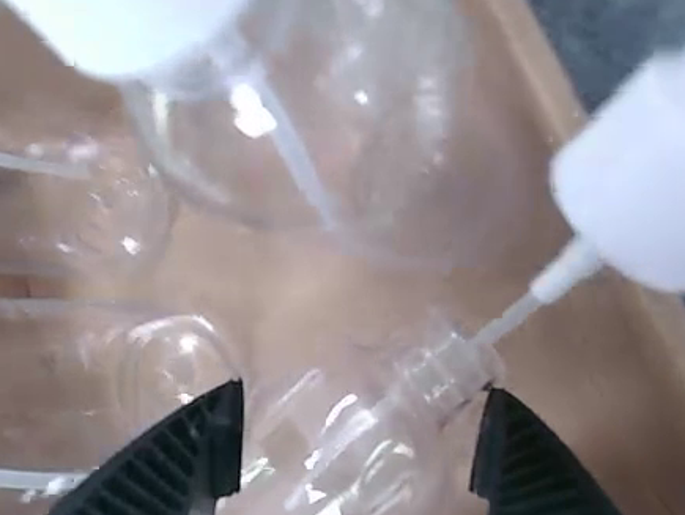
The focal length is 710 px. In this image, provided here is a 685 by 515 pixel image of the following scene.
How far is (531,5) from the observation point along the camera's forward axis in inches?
6.30

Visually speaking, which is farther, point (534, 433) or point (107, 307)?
point (107, 307)

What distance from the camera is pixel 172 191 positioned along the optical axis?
7.70 inches

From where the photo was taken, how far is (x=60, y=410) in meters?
0.205

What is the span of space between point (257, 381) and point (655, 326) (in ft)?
0.346

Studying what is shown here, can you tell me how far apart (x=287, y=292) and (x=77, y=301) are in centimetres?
6.9

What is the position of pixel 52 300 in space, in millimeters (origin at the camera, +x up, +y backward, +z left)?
(-13, -210, 87)

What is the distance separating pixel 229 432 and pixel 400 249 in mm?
68

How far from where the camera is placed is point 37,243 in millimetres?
212

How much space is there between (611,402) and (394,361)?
0.047 meters

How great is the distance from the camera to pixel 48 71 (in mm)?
188

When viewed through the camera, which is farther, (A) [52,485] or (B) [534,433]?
(A) [52,485]

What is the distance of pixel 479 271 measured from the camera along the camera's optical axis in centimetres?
16.1

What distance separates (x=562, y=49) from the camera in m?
0.157

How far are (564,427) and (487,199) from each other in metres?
0.052

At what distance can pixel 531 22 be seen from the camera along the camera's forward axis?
117mm

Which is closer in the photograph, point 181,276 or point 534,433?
point 534,433

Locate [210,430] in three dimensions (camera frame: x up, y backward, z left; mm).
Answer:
(-29, -115, 22)

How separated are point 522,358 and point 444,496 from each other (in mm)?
36

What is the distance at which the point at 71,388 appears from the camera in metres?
0.205

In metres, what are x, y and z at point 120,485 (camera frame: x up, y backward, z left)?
(-0.033, -0.099, 0.032)
